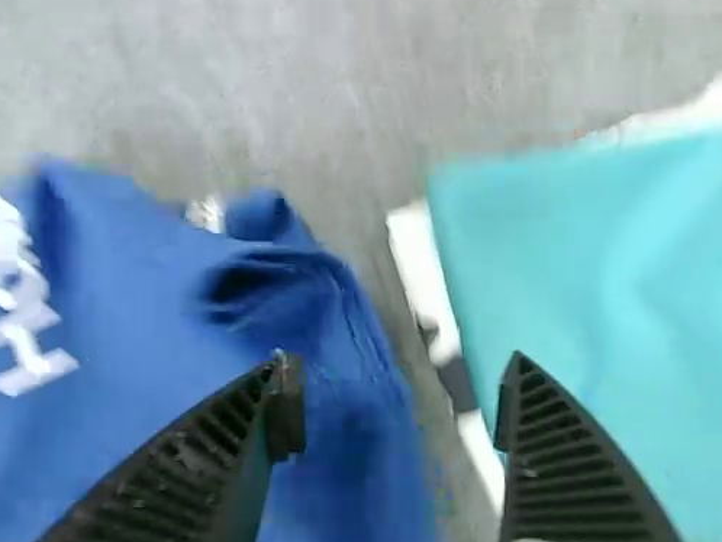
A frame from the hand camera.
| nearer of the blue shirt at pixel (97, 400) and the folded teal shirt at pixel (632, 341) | The blue shirt |
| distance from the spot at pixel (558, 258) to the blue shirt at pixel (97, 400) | 0.145 metres |
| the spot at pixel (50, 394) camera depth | 0.172 metres |
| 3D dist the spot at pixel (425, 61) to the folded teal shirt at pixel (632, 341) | 0.121 metres |
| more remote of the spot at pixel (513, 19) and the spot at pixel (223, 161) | The spot at pixel (513, 19) |
